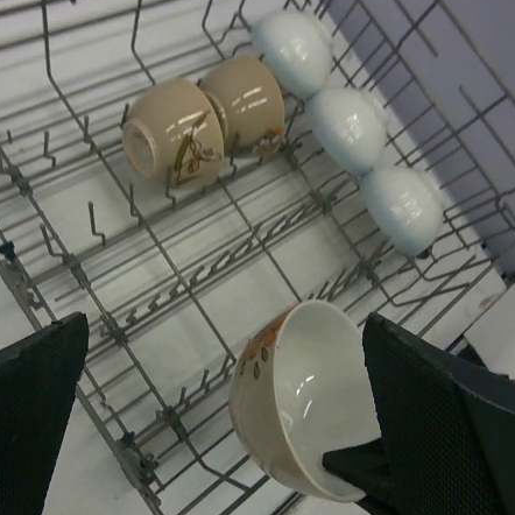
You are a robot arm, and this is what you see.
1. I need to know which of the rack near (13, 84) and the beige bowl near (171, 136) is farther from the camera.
In this photo, of the rack near (13, 84) and the beige bowl near (171, 136), the more distant one is the rack.
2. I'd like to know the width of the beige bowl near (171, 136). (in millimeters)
The beige bowl near (171, 136) measures 101 millimeters across.
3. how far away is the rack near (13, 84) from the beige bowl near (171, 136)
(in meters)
The straight-line distance between the beige bowl near (171, 136) and the rack near (13, 84) is 0.230 meters.
